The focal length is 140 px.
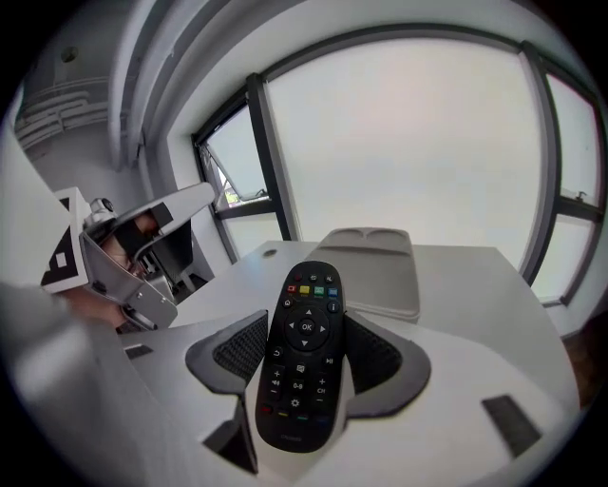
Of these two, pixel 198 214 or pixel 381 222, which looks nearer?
pixel 381 222

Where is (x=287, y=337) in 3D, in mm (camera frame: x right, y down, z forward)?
(-14, 69, 94)

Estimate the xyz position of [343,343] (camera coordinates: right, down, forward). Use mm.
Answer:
(28, 74, 92)

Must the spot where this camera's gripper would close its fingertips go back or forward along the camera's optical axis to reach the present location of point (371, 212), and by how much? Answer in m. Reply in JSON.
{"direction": "forward", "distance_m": 0.605}

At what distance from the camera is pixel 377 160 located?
582 mm

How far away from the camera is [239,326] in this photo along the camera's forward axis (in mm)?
76

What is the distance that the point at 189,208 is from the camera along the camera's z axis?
4.59 inches

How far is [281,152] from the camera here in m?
0.771

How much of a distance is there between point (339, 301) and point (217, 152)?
5.266 feet

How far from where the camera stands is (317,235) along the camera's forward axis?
0.938 m

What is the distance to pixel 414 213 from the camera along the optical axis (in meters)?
0.604

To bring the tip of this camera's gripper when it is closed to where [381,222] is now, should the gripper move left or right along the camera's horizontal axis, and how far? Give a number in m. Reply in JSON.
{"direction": "right", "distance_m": 0.410}

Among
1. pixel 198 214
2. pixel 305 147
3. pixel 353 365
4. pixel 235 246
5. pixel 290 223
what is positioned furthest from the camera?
pixel 235 246

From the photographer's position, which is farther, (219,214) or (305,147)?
(219,214)

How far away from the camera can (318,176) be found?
0.754 metres

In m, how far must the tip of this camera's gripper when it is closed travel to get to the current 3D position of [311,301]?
0.014

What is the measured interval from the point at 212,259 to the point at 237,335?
1.527 metres

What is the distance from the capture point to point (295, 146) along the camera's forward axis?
0.723m

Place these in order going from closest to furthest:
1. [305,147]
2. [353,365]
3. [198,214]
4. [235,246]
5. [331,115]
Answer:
[353,365] < [331,115] < [305,147] < [198,214] < [235,246]

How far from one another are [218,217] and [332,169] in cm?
120.5

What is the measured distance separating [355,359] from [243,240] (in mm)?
1449

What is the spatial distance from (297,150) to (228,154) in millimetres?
766

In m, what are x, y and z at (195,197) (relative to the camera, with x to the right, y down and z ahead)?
(-0.113, -0.047, 0.121)

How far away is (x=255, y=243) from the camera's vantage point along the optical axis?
1298 mm

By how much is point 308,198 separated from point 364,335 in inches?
33.01

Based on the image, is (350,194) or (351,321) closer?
(351,321)

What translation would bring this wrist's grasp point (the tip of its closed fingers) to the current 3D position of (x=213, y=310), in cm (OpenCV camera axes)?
(-26.5, 14.3, 24.8)
